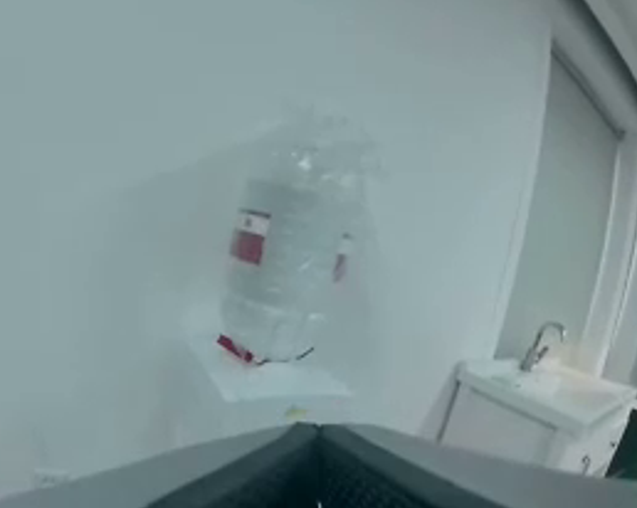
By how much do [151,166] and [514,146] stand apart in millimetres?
1372

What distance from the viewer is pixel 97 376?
30.06 inches

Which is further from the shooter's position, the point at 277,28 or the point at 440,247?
the point at 440,247

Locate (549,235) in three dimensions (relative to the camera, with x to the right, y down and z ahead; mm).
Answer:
(1310, -101, 1924)

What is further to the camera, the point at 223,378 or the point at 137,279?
the point at 137,279

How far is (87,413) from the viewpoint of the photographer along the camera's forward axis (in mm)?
760

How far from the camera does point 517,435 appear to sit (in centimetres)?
114.6

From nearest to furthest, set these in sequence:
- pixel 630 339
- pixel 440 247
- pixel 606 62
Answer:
1. pixel 440 247
2. pixel 606 62
3. pixel 630 339

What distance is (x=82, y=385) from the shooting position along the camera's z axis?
748mm

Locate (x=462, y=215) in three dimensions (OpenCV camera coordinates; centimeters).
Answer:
(51.8, -13.7, 128.4)

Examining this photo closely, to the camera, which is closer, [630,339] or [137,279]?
[137,279]

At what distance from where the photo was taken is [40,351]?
695 millimetres

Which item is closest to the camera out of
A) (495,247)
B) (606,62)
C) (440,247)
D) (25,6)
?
(25,6)

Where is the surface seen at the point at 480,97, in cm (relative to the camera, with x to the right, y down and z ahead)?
(60.2, -58.2, 126.2)

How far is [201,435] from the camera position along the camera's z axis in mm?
676

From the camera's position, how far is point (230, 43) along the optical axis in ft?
2.634

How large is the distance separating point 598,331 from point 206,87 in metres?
3.098

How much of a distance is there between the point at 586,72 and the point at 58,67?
109.27 inches

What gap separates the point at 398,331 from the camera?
1193mm

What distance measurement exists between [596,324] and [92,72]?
10.884 feet

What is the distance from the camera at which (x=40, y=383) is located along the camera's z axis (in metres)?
0.701

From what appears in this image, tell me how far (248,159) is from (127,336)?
1.650 ft

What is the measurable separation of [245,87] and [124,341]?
66.0cm
